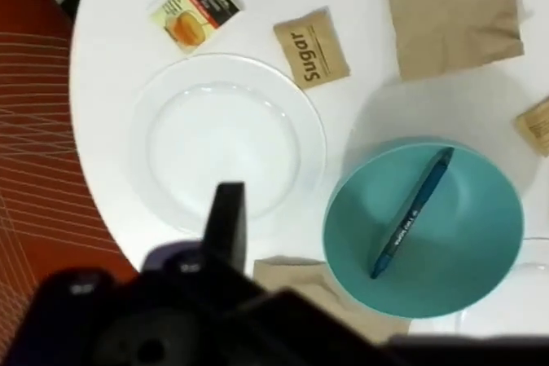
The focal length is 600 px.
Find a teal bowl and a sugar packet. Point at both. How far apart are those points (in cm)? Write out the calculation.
Teal bowl: at (473, 249), depth ≈ 54.3 cm
Sugar packet: at (311, 50), depth ≈ 51.1 cm
Difference in the image plane ≈ 23.1 cm
Depth difference = 54.3 - 51.1 = 3.2 cm
Total distance = √(difference in the image plane² + depth difference²) = √(23.1² + 3.2²) = 23.3 cm
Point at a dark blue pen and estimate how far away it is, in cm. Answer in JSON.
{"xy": [410, 212], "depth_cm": 53.6}
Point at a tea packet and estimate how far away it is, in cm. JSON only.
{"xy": [195, 8], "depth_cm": 50.1}
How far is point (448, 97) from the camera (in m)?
0.528
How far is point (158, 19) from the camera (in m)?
0.507
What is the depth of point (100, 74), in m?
0.529
